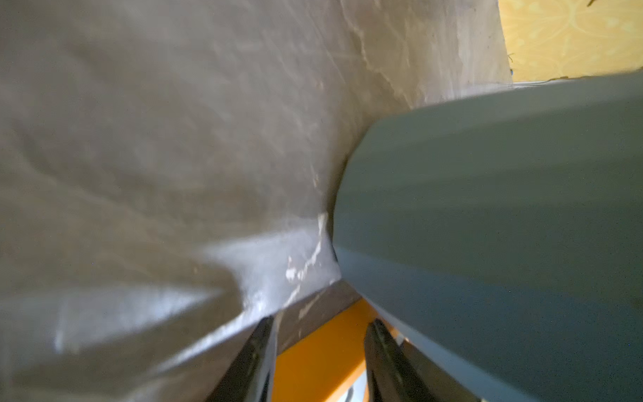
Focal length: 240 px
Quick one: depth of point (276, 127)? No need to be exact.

Depth: 9 cm.

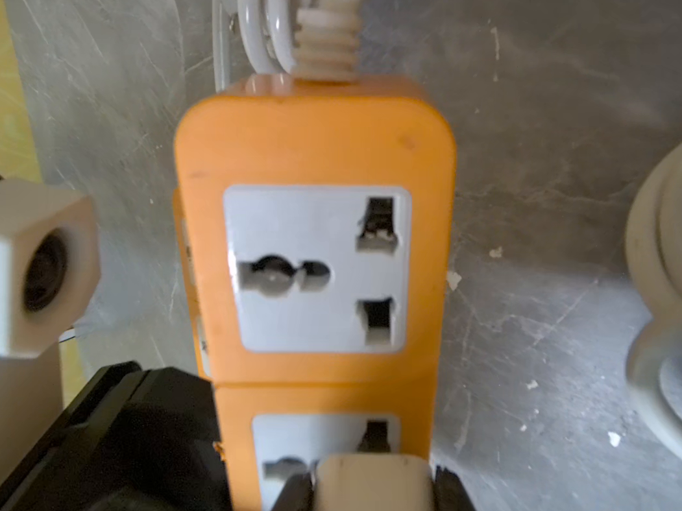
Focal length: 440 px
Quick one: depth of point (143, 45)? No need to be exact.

Depth: 28 cm.

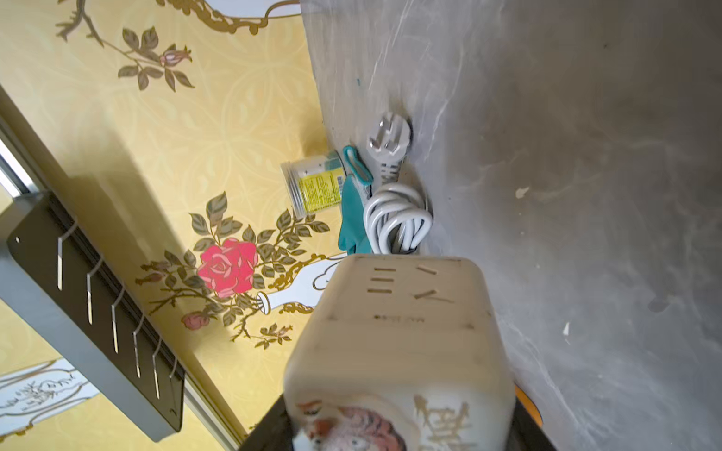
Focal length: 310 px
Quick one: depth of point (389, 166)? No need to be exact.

Depth: 25 cm.

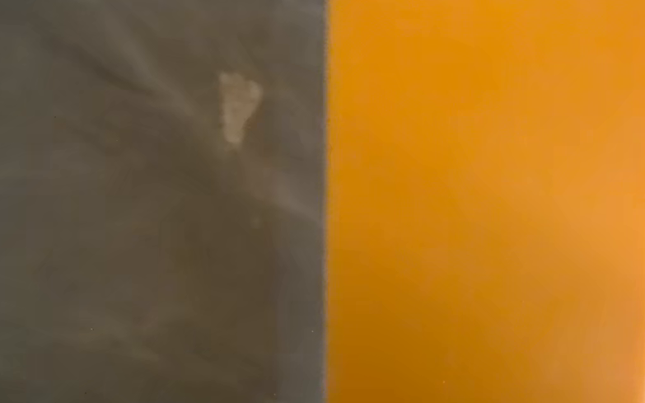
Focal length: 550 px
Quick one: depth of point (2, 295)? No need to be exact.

Depth: 8 cm.

